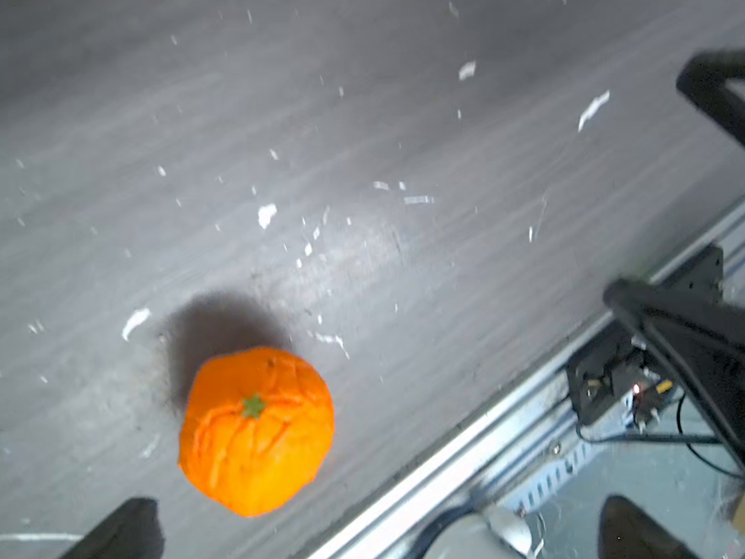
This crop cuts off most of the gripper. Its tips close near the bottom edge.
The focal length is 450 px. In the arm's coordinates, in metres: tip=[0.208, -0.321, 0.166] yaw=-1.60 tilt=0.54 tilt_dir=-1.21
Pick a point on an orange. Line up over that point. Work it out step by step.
Orange: pixel (257, 418)
Spot straight below the gripper: (219, 304)
Offset right in the image ≈ 0.001 m
Offset up in the image ≈ -0.026 m
Image right, in the arm's axes = (cos(yaw), sin(yaw)) = (cos(-1.60), sin(-1.60)) = (-0.029, -1.000)
Image up, in the arm's axes = (-sin(yaw), cos(yaw)) = (1.000, -0.029)
Move = offset right × image right + offset up × image up = 0.001 × (-0.029, -1.000) + (-0.026) × (1.000, -0.029) = (-0.026, 0.000) m
Target = tip + move = (0.208, -0.321) + (-0.026, 0.000) = (0.182, -0.321) m
Length of the move = √((-0.026)² + 0.000²) = 0.026 m
Already lined up (within 0.02 m)? 0.026 ≥ 0.02, so no
